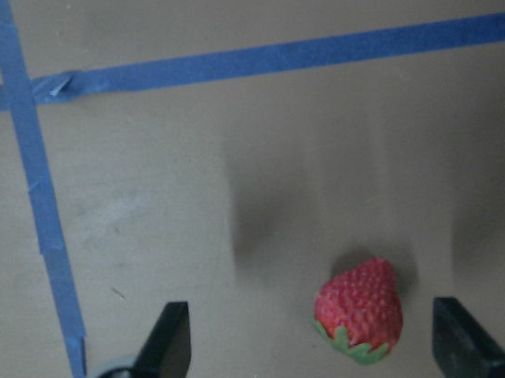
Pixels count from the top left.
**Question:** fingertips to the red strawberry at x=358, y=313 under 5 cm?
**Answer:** yes

